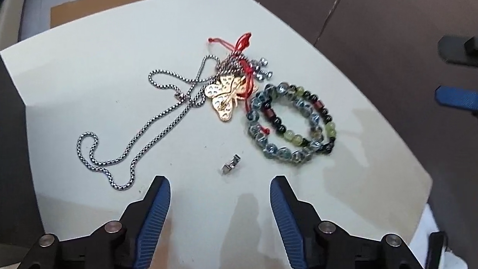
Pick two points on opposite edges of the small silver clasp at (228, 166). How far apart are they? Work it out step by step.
Actual span ~ 1.5 cm
Edge pixels: (222, 173), (239, 156)
Span in the image = sqrt((239 - 222)**2 + (173 - 156)**2) = 24 px
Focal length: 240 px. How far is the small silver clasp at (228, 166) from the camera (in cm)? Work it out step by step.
Distance from the camera = focal length * actual span / span in the image = 240 * 1.5 / 24 = 15.0 cm
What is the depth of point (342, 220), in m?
0.14
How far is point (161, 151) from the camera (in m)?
0.15
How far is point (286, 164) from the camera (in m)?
0.16
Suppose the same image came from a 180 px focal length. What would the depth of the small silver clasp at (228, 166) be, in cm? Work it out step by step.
Distance from the camera = focal length * actual span / span in the image = 180 * 1.5 / 24 = 11.2 cm
